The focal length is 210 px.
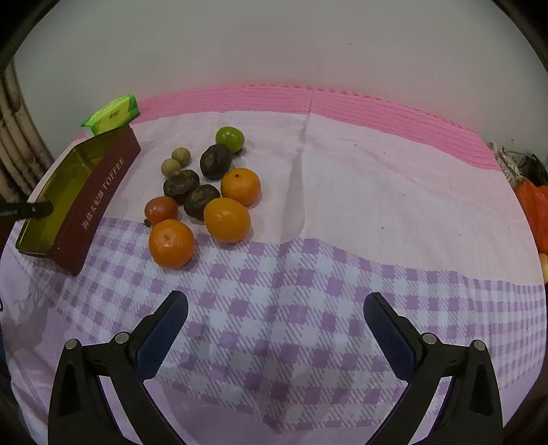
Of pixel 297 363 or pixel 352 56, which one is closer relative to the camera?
pixel 297 363

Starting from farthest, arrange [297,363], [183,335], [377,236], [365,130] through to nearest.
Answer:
[365,130] > [377,236] > [183,335] > [297,363]

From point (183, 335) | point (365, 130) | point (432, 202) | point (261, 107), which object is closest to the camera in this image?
point (183, 335)

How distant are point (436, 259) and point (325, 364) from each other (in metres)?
0.147

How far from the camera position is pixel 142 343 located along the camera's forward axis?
0.059m

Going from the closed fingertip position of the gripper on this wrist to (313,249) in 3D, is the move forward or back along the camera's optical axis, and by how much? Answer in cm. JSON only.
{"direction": "forward", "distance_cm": 2.5}

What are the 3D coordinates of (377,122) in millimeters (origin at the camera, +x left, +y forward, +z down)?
(-178, 301, -187)

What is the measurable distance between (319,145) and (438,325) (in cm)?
24.2

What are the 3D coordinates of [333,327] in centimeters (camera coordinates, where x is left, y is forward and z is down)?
(-4.1, 13.2, 6.7)

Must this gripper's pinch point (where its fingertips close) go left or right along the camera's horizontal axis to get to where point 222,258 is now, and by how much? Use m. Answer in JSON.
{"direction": "left", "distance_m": 0.045}

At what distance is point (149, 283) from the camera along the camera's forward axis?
0.158m

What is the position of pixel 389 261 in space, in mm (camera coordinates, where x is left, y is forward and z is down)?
(-103, 167, 27)

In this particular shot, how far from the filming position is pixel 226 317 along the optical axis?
14.3cm

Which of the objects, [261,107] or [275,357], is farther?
[261,107]

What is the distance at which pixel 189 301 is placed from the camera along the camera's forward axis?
0.150 metres

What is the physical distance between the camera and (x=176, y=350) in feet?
0.422

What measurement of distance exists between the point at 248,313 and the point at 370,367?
0.332ft

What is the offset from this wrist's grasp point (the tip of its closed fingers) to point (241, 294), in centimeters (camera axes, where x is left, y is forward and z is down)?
(2.6, 2.5, 1.2)

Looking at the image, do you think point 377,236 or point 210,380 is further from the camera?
point 377,236

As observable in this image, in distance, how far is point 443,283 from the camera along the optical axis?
147 millimetres

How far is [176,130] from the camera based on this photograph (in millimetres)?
301

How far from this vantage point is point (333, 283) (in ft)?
0.478

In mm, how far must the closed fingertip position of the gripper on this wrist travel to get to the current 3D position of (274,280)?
30

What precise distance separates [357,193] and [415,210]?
72 millimetres

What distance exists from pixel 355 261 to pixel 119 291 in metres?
0.210

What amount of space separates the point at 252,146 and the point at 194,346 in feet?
0.763

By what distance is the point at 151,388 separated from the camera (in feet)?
0.355
